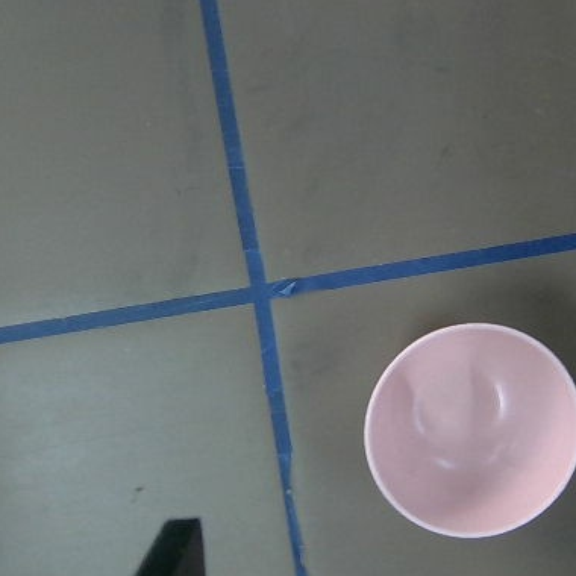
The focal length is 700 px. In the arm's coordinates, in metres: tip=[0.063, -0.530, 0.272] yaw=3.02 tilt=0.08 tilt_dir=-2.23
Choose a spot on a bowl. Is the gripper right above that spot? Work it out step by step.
Bowl: at (473, 420)
Spot straight below the gripper: (368, 356)
Error right in the image ≈ 0.063 m
Error up in the image ≈ -0.041 m
Image right, in the arm's axes = (cos(yaw), sin(yaw)) = (cos(3.02), sin(3.02)) = (-0.993, 0.121)
Image up, in the arm's axes = (-sin(yaw), cos(yaw)) = (-0.121, -0.993)
Move = error right × image right + error up × image up = 0.063 × (-0.993, 0.121) + (-0.041) × (-0.121, -0.993) = (-0.058, 0.048) m
Target = tip + move = (0.063, -0.530) + (-0.058, 0.048) = (0.005, -0.482) m
Length of the move = √((-0.058)² + 0.048²) = 0.075 m
Lined up (within 0.02 m)? 0.075 ≥ 0.02, so no
